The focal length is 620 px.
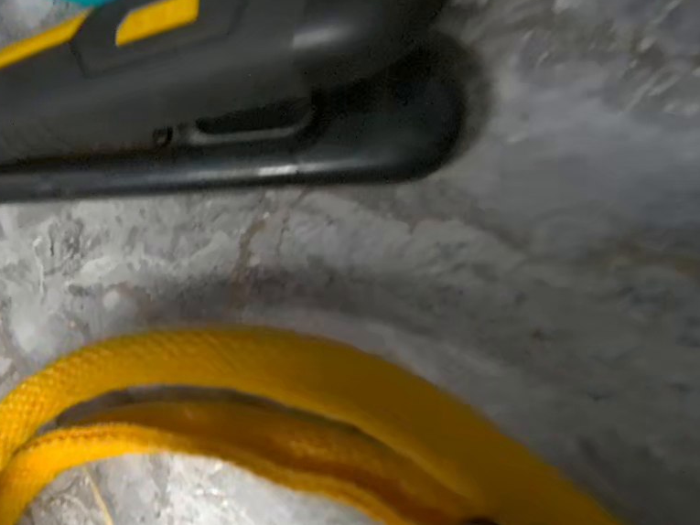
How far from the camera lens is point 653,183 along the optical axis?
0.13 meters

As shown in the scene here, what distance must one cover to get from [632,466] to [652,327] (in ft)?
0.08

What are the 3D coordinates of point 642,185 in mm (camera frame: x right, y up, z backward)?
(51, 14, -132)

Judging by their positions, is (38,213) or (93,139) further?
(38,213)

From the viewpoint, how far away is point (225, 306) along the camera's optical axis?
5.74 inches

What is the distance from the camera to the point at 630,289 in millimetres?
130

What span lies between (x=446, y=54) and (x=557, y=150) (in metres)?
0.03

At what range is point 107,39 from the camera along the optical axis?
0.396 feet

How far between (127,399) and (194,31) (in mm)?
79

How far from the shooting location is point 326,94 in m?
0.13

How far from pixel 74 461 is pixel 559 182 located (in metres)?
0.12

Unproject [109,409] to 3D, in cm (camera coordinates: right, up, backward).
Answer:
(-5.7, -3.2, -13.8)

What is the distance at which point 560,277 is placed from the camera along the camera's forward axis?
0.435ft

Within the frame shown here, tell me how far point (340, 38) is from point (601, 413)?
7.9cm

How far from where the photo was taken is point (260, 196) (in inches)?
5.74

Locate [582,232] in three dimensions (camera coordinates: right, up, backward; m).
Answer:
(0.041, 0.006, -0.133)

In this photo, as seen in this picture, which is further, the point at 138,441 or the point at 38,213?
the point at 38,213

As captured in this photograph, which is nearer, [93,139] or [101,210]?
[93,139]

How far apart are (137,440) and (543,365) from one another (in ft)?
0.27

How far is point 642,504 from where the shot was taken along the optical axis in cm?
12.8

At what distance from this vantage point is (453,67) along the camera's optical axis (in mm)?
139
